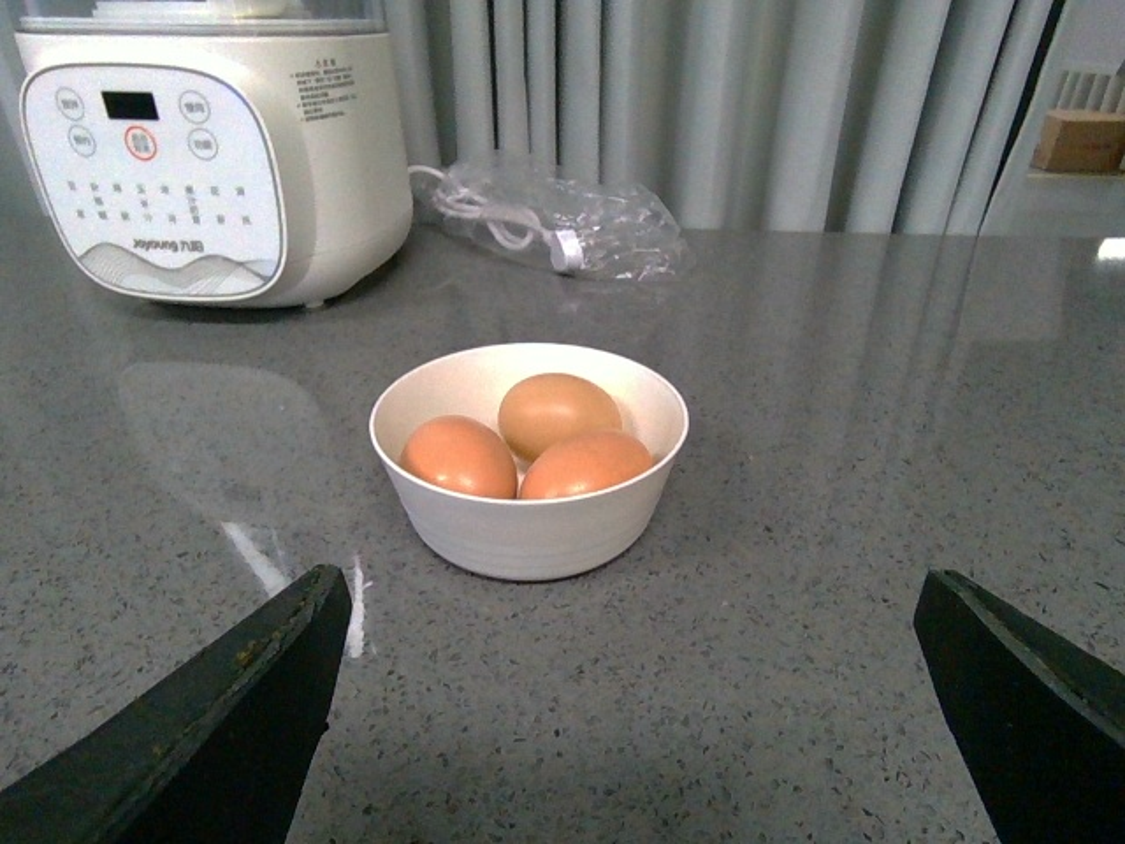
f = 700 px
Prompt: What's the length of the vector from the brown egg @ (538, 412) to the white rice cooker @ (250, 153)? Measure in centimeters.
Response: ~24.2 cm

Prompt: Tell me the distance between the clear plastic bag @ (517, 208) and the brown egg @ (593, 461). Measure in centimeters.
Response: About 38.8 cm.

